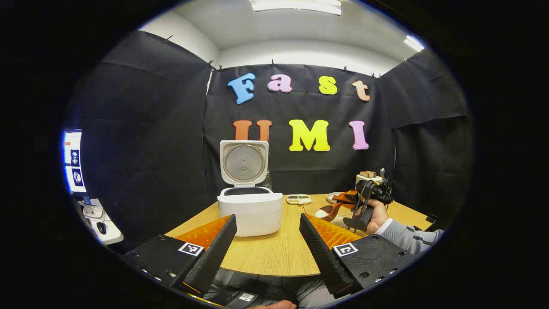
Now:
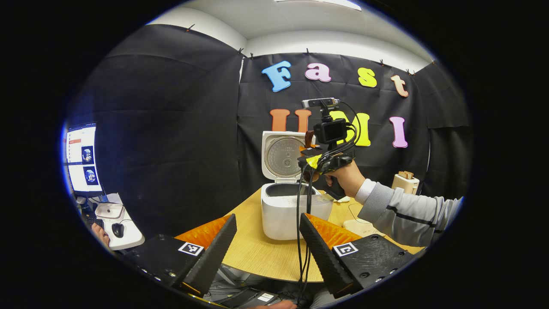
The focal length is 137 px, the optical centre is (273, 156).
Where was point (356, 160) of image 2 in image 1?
[316, 164]
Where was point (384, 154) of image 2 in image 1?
[345, 157]
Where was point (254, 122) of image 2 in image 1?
[219, 133]
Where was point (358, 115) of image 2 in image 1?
[317, 122]
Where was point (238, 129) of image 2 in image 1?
[203, 141]
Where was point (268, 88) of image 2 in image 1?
[233, 100]
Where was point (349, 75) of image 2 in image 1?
[310, 84]
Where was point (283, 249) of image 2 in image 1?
[243, 245]
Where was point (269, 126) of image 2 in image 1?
[232, 137]
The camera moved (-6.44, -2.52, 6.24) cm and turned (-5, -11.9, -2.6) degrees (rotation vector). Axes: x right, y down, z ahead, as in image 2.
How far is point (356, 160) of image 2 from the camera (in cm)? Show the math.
In image 1: (316, 164)
Lens distortion: too large to triangulate
Estimated depth ≈ 87.0 cm
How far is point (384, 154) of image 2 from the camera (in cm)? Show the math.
In image 1: (345, 157)
Lens distortion: too large to triangulate
Estimated depth ≈ 78.1 cm
